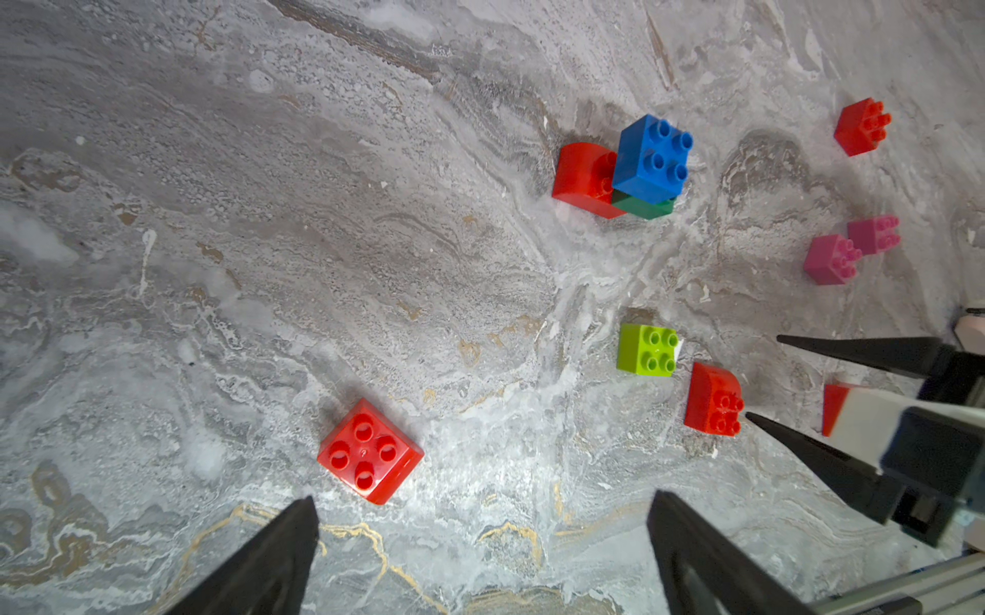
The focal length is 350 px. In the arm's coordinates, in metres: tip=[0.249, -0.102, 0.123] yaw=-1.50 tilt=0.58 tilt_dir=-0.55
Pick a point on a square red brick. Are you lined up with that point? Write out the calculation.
Square red brick: pixel (370, 450)
Going straight down, the gripper lands at: (416, 407)
Gap right in the picture ≈ -0.026 m
Gap up in the picture ≈ -0.013 m
Picture right, in the arm's axes = (cos(yaw), sin(yaw)) = (cos(-1.50), sin(-1.50)) = (0.071, -0.997)
Picture up, in the arm's axes = (-sin(yaw), cos(yaw)) = (0.997, 0.071)
Move = gap right · picture right + gap up · picture up = -0.026 · (0.071, -0.997) + (-0.013) · (0.997, 0.071) = (-0.015, 0.025) m
New position = tip + move = (0.249, -0.102) + (-0.015, 0.025) = (0.234, -0.077) m
Distance to move = √((-0.015)² + 0.025²) = 0.029 m
Lined up (within 0.02 m)? 0.029 ≥ 0.02, so no
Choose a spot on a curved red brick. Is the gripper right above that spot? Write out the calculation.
Curved red brick: pixel (582, 178)
Going straight down, the gripper lands at: (416, 407)
Gap right in the picture ≈ 0.096 m
Gap up in the picture ≈ 0.127 m
Picture right, in the arm's axes = (cos(yaw), sin(yaw)) = (cos(-1.50), sin(-1.50)) = (0.071, -0.997)
Picture up, in the arm's axes = (-sin(yaw), cos(yaw)) = (0.997, 0.071)
Move = gap right · picture right + gap up · picture up = 0.096 · (0.071, -0.997) + 0.127 · (0.997, 0.071) = (0.133, -0.087) m
New position = tip + move = (0.249, -0.102) + (0.133, -0.087) = (0.382, -0.189) m
Distance to move = √(0.133² + (-0.087)²) = 0.159 m
Lined up (within 0.02 m)? 0.159 ≥ 0.02, so no
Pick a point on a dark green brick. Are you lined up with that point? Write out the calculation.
Dark green brick: pixel (642, 207)
Going straight down, the gripper lands at: (416, 407)
Gap right in the picture ≈ 0.131 m
Gap up in the picture ≈ 0.110 m
Picture right, in the arm's axes = (cos(yaw), sin(yaw)) = (cos(-1.50), sin(-1.50)) = (0.071, -0.997)
Picture up, in the arm's axes = (-sin(yaw), cos(yaw)) = (0.997, 0.071)
Move = gap right · picture right + gap up · picture up = 0.131 · (0.071, -0.997) + 0.110 · (0.997, 0.071) = (0.119, -0.123) m
New position = tip + move = (0.249, -0.102) + (0.119, -0.123) = (0.368, -0.225) m
Distance to move = √(0.119² + (-0.123)²) = 0.171 m
Lined up (within 0.02 m)? 0.171 ≥ 0.02, so no
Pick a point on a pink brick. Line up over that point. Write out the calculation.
Pink brick: pixel (831, 259)
Going straight down, the gripper lands at: (416, 407)
Gap right in the picture ≈ 0.350 m
Gap up in the picture ≈ 0.091 m
Picture right, in the arm's axes = (cos(yaw), sin(yaw)) = (cos(-1.50), sin(-1.50)) = (0.071, -0.997)
Picture up, in the arm's axes = (-sin(yaw), cos(yaw)) = (0.997, 0.071)
Move = gap right · picture right + gap up · picture up = 0.350 · (0.071, -0.997) + 0.091 · (0.997, 0.071) = (0.116, -0.342) m
New position = tip + move = (0.249, -0.102) + (0.116, -0.342) = (0.365, -0.444) m
Distance to move = √(0.116² + (-0.342)²) = 0.361 m
Lined up already (within 0.02 m)? 0.361 ≥ 0.02, so no
